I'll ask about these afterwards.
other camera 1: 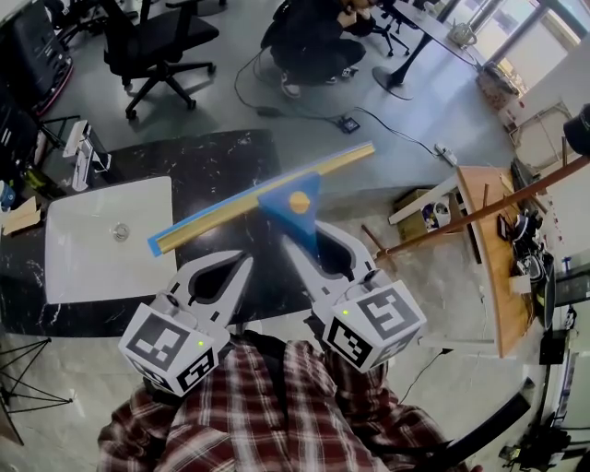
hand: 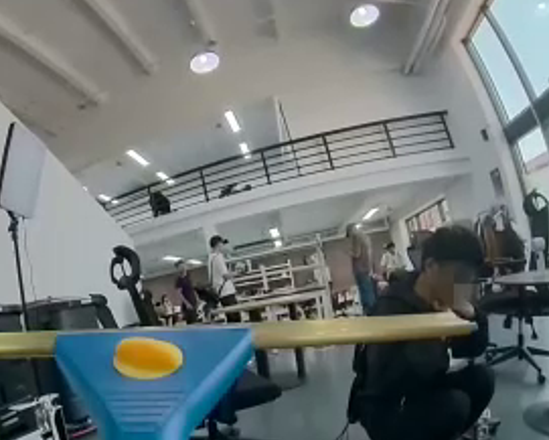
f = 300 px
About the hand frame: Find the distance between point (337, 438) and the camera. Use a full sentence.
Point (337, 438) appears at a camera distance of 5 ft.
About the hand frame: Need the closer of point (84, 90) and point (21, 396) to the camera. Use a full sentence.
Measured from the camera, the closer of point (84, 90) and point (21, 396) is point (21, 396).
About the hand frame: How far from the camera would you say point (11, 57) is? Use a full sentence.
Along the camera's viewing axis, point (11, 57) is 14 ft out.
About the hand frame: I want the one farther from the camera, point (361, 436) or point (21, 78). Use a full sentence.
Of point (361, 436) and point (21, 78), the one farther from the camera is point (21, 78).
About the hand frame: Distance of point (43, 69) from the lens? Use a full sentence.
From where the picture was taken, point (43, 69) is about 17 ft away.
